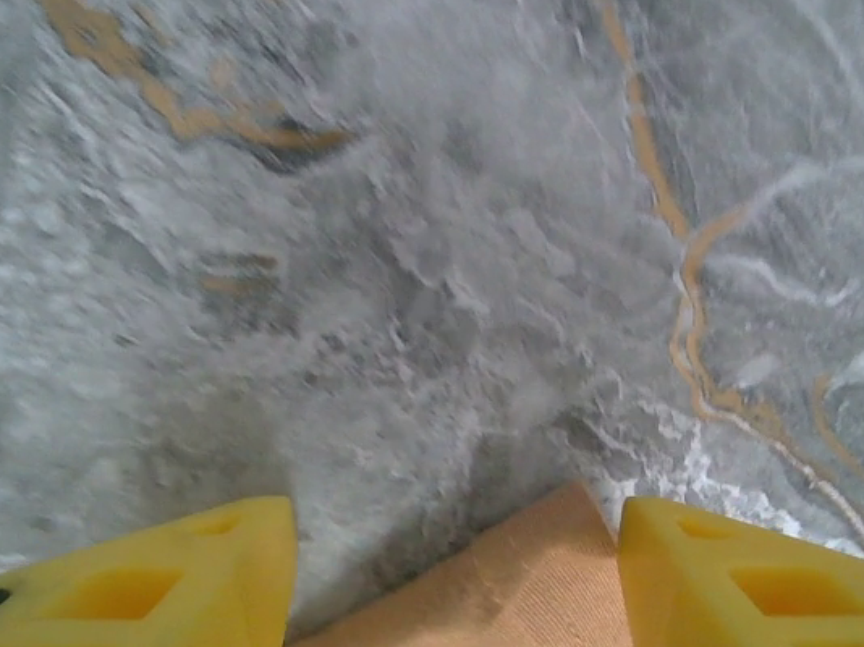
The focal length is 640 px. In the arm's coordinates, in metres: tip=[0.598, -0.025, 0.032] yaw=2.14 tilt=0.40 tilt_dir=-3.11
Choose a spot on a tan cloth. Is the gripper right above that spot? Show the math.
Tan cloth: pixel (525, 608)
Where the gripper would land: (449, 518)
Offset right in the picture ~ 0.011 m
Offset up in the picture ~ -0.016 m
Picture right, in the arm's axes = (cos(yaw), sin(yaw)) = (cos(2.14), sin(2.14)) = (-0.539, 0.842)
Picture up, in the arm's axes = (-sin(yaw), cos(yaw)) = (-0.842, -0.539)
Move = offset right * picture right + offset up * picture up = 0.011 * (-0.539, 0.842) + (-0.016) * (-0.842, -0.539) = (0.008, 0.018) m
Target = tip + move = (0.598, -0.025) + (0.008, 0.018) = (0.606, -0.007) m
Length of the move = sqrt(0.008**2 + 0.018**2) = 0.01970 m
Lined up (within 0.02 m)? 0.01970 < 0.02, so yes
